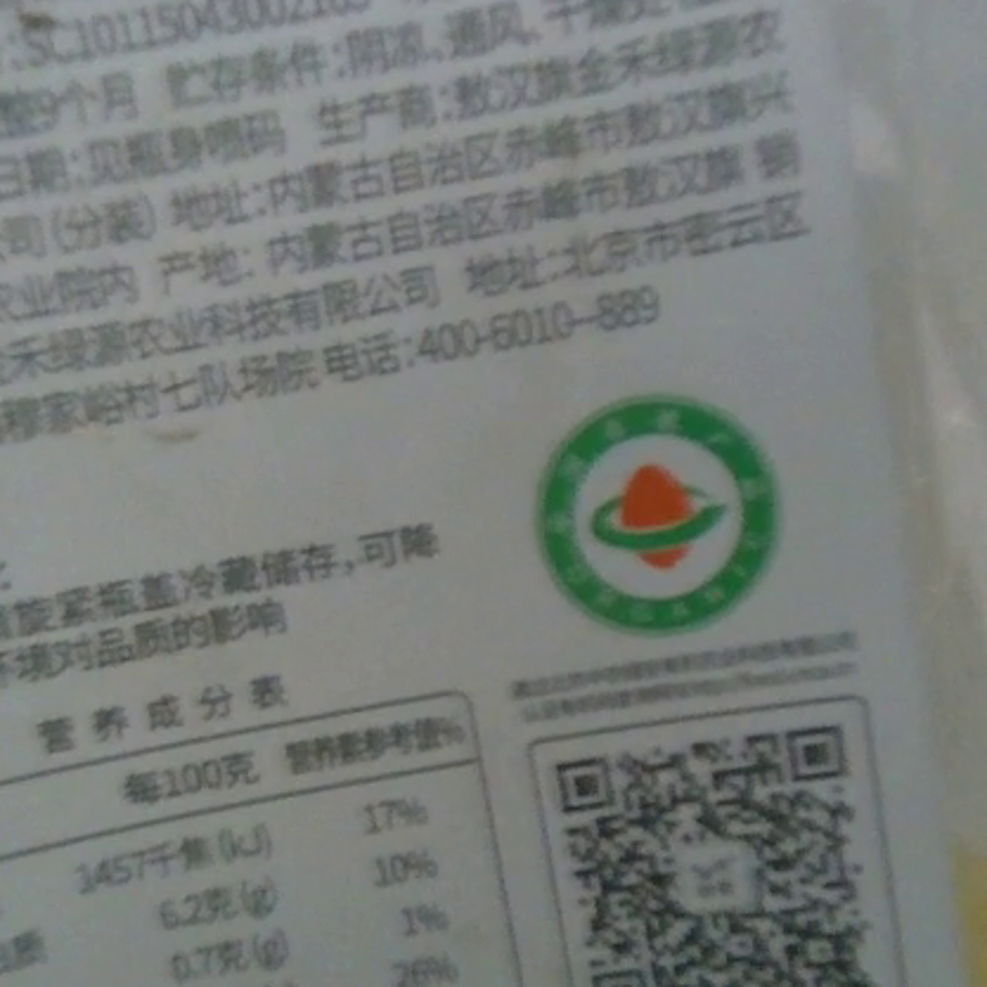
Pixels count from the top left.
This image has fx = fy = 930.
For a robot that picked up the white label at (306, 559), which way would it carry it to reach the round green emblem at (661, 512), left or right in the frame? right
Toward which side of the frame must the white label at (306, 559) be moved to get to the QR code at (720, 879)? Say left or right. right
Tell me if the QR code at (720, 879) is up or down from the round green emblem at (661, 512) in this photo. down
